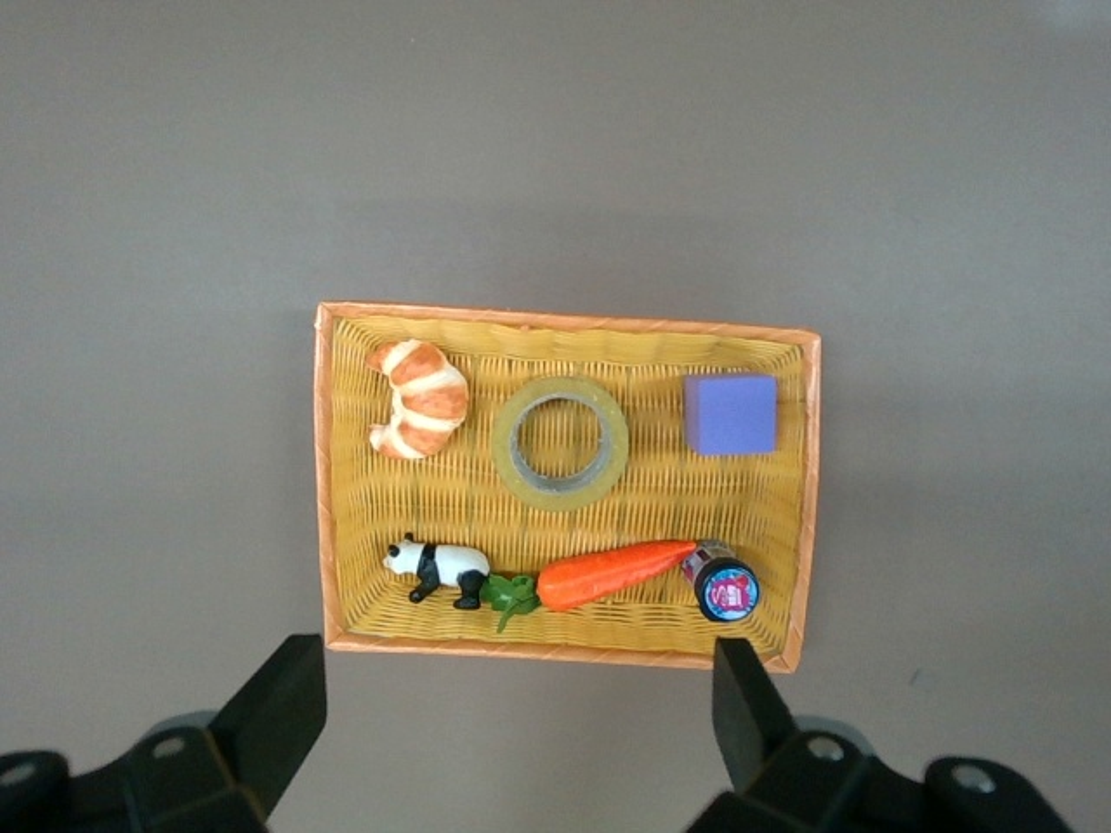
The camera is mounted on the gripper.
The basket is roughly 28.0 centimeters across.
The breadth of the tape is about 11.0 centimeters.
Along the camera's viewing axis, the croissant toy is 54.1 centimeters out.
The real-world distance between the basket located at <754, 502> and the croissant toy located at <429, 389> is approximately 29.7 centimeters.
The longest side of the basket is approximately 40.1 centimeters.
